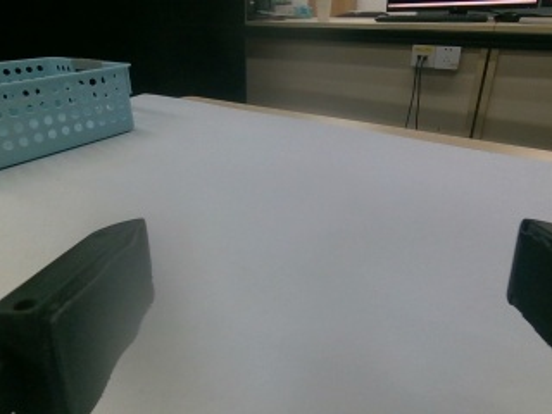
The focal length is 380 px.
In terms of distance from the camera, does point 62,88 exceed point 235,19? no
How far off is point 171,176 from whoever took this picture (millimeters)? roughly 369 mm
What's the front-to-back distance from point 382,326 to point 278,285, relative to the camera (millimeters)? roughly 32 mm
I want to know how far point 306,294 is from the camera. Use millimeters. roughly 216 mm
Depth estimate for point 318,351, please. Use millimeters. roughly 181 mm
